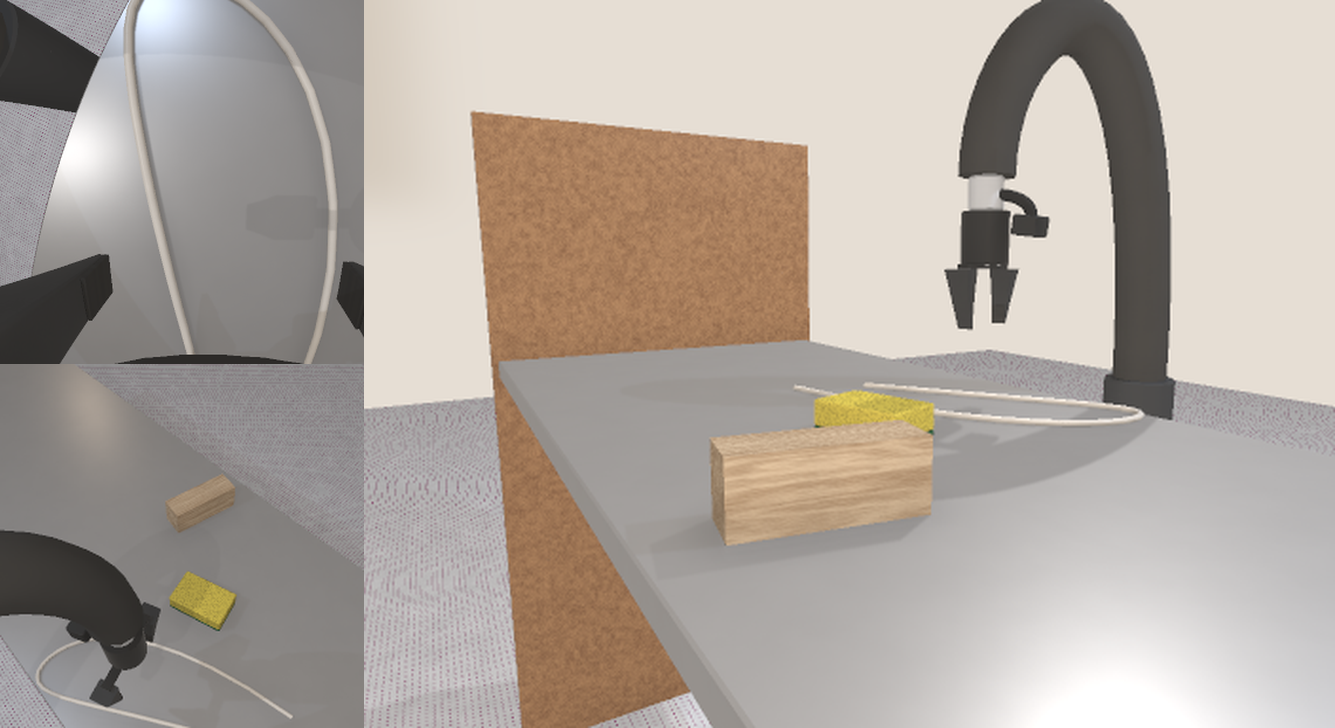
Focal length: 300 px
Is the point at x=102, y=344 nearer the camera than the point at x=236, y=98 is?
no
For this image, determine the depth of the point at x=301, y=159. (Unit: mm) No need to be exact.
It's 193 millimetres away.
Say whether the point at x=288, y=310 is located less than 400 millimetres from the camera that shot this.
yes
